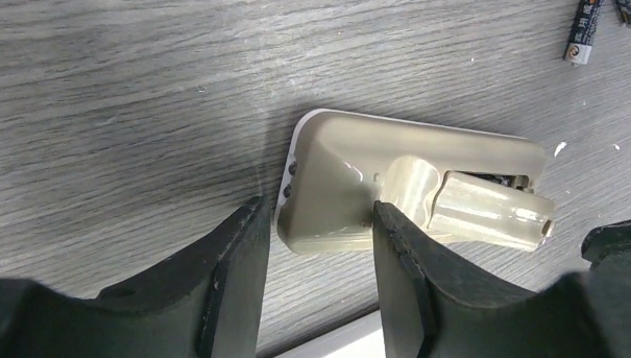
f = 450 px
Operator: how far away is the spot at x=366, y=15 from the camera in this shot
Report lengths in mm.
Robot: Approx. 148 mm.
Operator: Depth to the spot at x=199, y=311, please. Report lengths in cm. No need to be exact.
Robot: Approx. 7 cm.
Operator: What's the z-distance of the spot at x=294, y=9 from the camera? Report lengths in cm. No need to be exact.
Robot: Approx. 13 cm.
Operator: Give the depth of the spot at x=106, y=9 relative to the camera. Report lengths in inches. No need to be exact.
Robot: Approx. 4 in.
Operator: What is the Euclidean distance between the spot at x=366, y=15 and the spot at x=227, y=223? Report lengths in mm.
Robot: Approx. 83 mm.
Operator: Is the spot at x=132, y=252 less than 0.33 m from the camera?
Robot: Yes.
